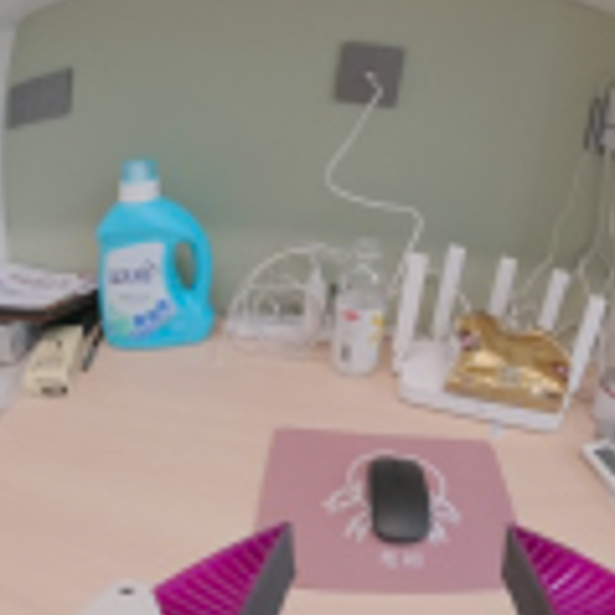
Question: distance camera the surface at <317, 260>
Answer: Approx. 0.700m

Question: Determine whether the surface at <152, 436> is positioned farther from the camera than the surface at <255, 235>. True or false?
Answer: False

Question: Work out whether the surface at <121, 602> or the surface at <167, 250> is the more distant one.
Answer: The surface at <167, 250>

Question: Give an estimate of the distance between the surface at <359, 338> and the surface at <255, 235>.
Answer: Approx. 0.244m

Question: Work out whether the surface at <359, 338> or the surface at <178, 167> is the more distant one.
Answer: The surface at <178, 167>

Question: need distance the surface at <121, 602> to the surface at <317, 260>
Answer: Approx. 0.630m

